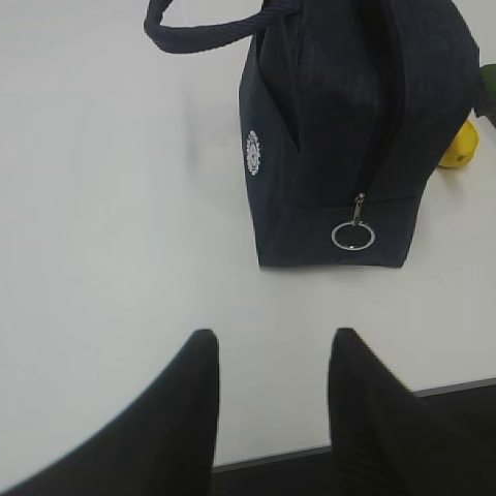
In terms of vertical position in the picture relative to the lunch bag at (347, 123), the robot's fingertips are further down.
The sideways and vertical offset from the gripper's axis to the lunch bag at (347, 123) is 4.6 centimetres to the right and 2.4 centimetres up.
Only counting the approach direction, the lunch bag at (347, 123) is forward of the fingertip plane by 20.5 centimetres.
